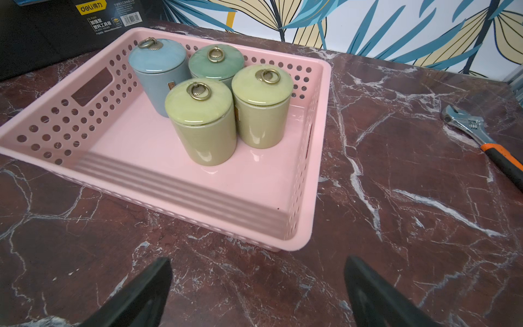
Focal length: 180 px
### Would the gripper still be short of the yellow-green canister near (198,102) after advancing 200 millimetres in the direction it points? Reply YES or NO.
NO

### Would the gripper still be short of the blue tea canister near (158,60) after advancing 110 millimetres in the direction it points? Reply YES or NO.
YES

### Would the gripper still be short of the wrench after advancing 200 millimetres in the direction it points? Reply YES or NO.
YES

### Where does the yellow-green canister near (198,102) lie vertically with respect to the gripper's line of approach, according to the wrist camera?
up 50 millimetres

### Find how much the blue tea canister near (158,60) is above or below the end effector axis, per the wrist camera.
up 90 millimetres

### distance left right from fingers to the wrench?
right 343 millimetres

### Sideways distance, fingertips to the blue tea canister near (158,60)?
left 138 millimetres

